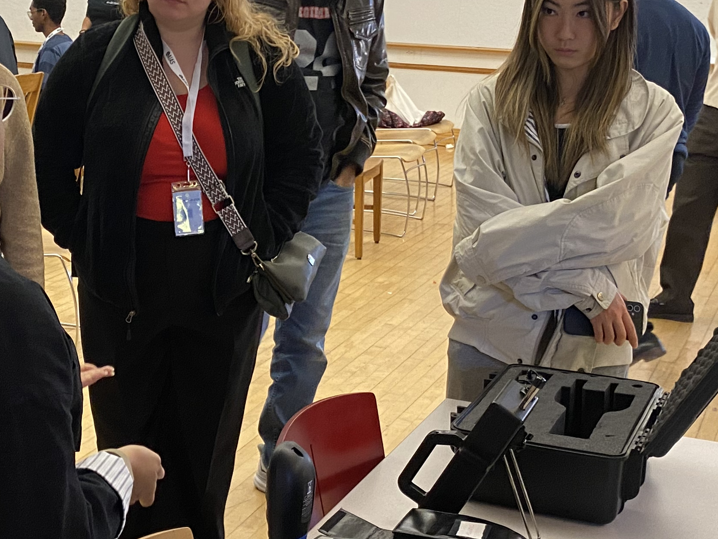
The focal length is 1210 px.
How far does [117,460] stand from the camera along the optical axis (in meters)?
1.47

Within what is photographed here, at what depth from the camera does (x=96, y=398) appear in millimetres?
2482

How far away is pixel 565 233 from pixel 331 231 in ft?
3.88

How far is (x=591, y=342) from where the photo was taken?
2403mm

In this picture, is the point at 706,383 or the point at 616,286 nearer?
the point at 706,383

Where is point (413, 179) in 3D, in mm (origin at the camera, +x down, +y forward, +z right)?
(-652, 8925, 379)

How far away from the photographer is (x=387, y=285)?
624cm

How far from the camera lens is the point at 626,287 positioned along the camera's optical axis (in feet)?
8.07

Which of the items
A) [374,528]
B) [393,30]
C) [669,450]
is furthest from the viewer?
[393,30]

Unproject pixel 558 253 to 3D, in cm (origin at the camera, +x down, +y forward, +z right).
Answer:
(-3, 236, 37)

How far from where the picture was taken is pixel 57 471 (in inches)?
47.6

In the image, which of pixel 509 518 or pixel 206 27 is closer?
pixel 509 518

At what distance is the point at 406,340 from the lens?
17.5 feet

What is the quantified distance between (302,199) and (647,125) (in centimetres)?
71

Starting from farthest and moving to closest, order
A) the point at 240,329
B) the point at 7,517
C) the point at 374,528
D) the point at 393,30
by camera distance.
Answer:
the point at 393,30 > the point at 240,329 > the point at 374,528 > the point at 7,517

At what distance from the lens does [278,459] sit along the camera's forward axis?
132 centimetres

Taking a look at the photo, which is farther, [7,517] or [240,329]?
[240,329]

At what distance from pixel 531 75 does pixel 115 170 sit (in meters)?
0.85

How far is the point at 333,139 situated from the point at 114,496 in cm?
192

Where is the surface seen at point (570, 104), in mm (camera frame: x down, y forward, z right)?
(-329, 2494, 411)

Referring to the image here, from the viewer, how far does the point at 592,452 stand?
1837 millimetres

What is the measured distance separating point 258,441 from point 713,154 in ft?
9.57

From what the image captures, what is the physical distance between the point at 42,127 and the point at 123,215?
294 millimetres
